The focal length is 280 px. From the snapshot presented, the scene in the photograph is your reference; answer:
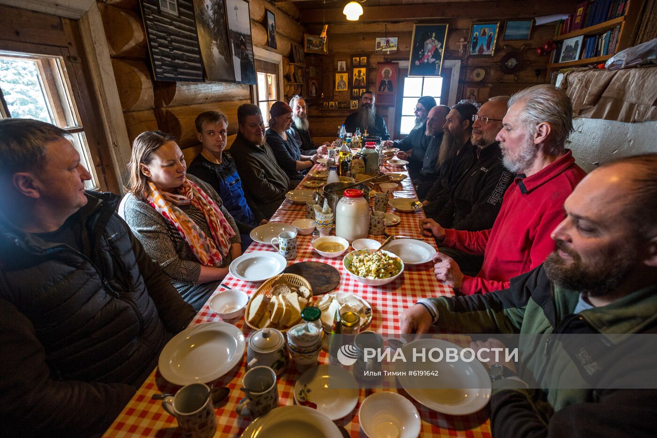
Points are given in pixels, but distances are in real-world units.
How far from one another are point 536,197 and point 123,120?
8.37 ft

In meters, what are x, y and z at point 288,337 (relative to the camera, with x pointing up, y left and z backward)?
(-0.36, 0.12, -0.86)

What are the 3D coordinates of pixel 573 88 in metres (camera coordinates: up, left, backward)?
(1.80, -3.39, -3.93)

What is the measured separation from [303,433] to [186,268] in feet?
3.87

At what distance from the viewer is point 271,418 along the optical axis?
719 millimetres

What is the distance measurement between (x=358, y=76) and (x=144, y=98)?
531cm

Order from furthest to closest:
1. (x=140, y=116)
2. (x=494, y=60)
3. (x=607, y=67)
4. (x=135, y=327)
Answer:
1. (x=494, y=60)
2. (x=607, y=67)
3. (x=140, y=116)
4. (x=135, y=327)

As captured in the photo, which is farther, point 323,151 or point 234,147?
point 323,151

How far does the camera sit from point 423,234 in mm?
1880

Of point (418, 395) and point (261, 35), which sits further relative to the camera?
point (261, 35)

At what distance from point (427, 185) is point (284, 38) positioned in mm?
3800

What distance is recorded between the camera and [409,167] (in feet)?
15.1

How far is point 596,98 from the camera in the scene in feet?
11.1

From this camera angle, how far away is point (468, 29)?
575 centimetres

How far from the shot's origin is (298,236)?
1.81m

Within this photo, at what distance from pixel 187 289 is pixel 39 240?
2.75 feet

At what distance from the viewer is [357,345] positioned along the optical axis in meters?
0.86

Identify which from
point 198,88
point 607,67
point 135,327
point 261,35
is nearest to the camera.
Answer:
point 135,327

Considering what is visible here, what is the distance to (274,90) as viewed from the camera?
5.23 meters

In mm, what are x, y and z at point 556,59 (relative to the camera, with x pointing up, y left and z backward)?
(3092, -4428, -5508)

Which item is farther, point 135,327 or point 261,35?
point 261,35

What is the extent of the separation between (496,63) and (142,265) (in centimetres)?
712

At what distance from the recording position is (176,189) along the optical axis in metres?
1.77
